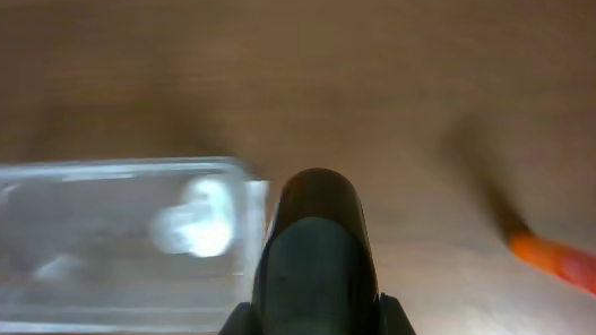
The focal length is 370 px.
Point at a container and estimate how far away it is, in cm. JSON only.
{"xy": [87, 246], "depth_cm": 39.2}
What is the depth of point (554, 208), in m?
0.34
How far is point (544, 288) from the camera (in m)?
0.35
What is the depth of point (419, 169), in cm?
35.3
